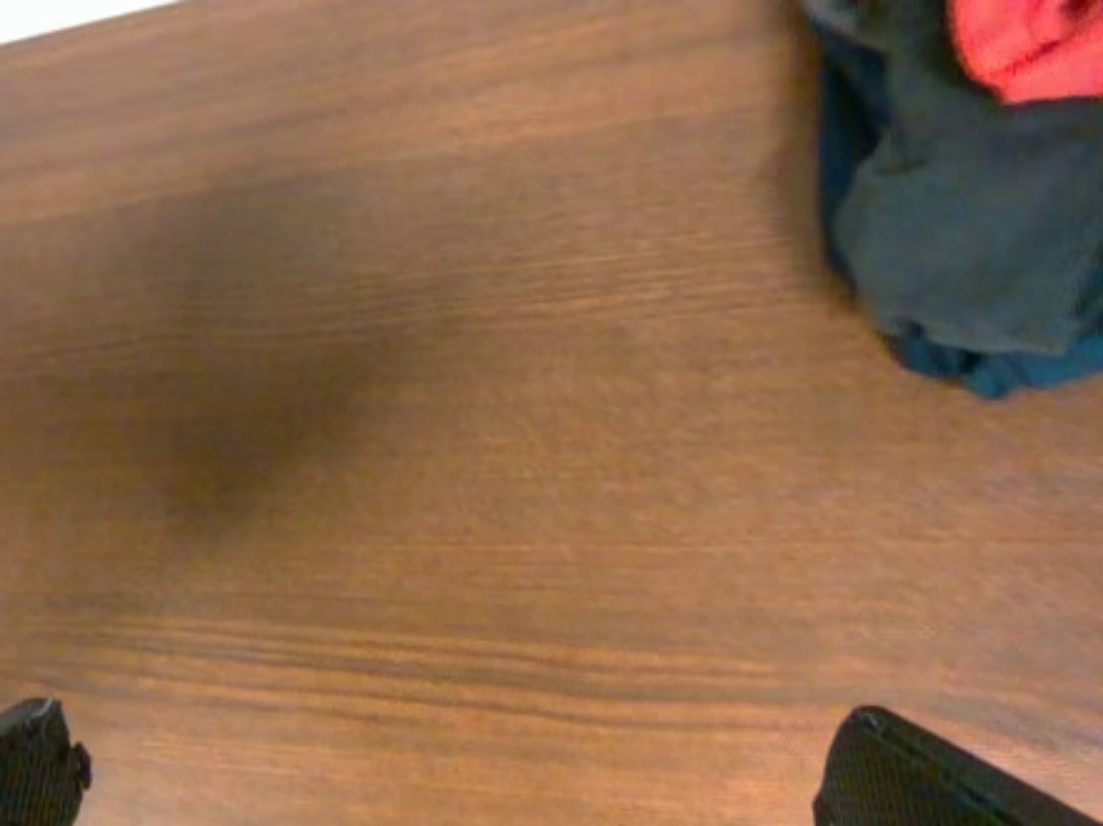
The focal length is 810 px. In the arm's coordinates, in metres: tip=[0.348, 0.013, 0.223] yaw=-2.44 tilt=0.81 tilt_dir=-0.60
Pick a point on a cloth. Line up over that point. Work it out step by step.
Cloth: pixel (999, 188)
Going straight down, the gripper lands at: (617, 740)
Offset right in the picture: about 0.140 m
Offset up in the picture: about 0.170 m
Picture right, in the arm's axes = (cos(yaw), sin(yaw)) = (cos(-2.44), sin(-2.44)) = (-0.764, -0.645)
Picture up, in the arm's axes = (-sin(yaw), cos(yaw)) = (0.645, -0.764)
Move = offset right * picture right + offset up * picture up = 0.140 * (-0.764, -0.645) + 0.170 * (0.645, -0.764) = (0.003, -0.220) m
Target = tip + move = (0.348, 0.013) + (0.003, -0.220) = (0.351, -0.207) m
Length of the move = sqrt(0.003^2 + (-0.220)^2) = 0.220 m
Lined up before moving (within 0.02 m)? 0.220 >= 0.02, so no
